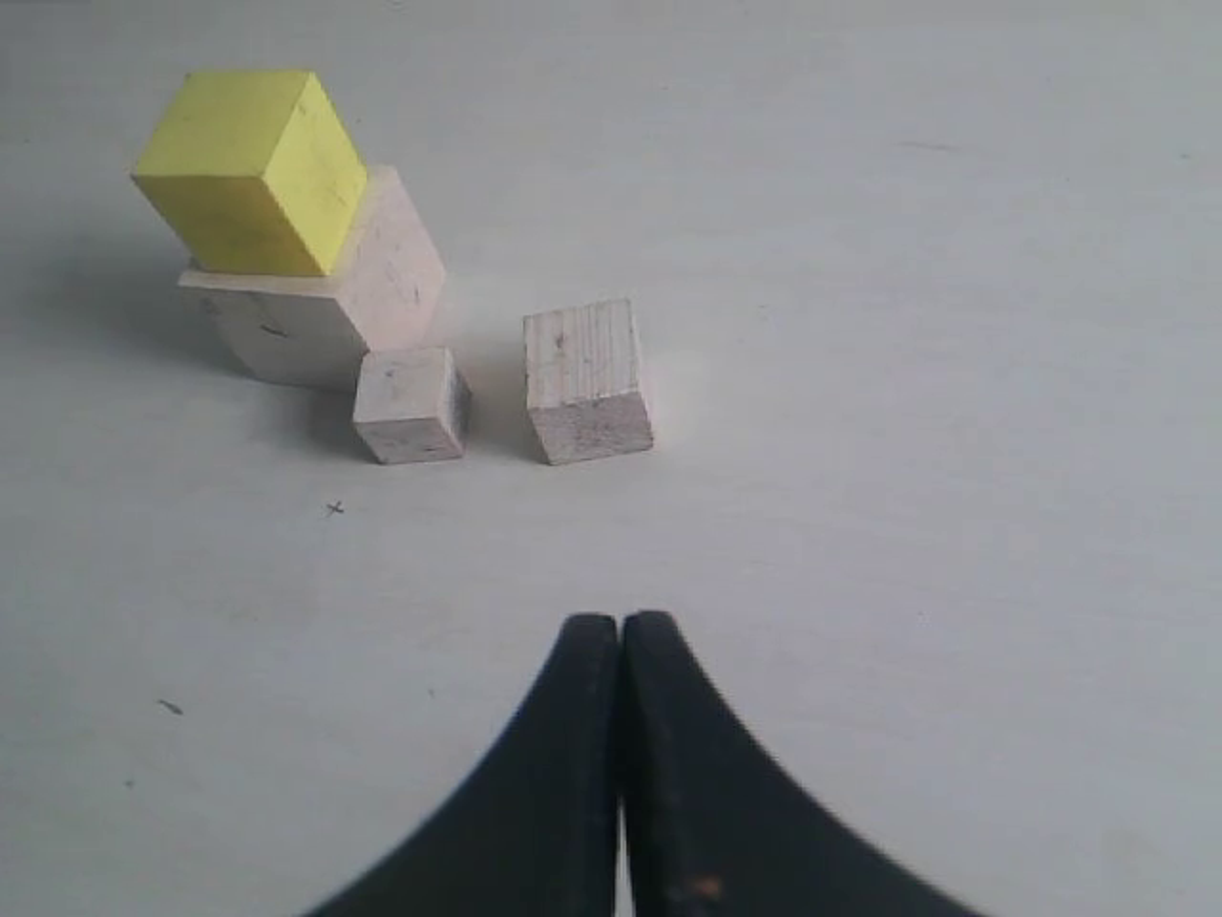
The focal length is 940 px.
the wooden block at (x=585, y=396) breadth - 5 centimetres
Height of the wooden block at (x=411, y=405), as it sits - 4 centimetres
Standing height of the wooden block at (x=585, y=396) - 5 centimetres
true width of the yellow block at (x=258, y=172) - 9 centimetres
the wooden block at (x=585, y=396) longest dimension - 7 centimetres
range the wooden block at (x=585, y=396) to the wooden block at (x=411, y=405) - 8 centimetres
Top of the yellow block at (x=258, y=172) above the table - 14 centimetres
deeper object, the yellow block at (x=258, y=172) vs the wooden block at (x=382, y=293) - the wooden block
